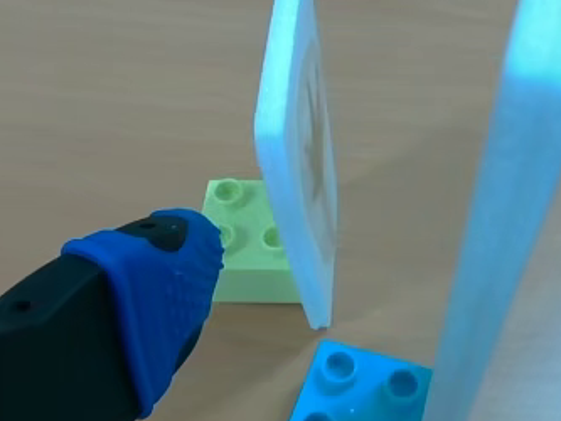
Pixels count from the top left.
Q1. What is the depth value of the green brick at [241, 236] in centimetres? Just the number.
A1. 18.8

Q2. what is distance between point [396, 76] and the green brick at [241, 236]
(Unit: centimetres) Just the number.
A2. 10.5

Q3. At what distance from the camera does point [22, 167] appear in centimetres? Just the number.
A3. 24.1

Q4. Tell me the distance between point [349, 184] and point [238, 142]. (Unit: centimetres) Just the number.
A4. 4.4

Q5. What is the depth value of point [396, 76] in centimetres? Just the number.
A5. 25.4

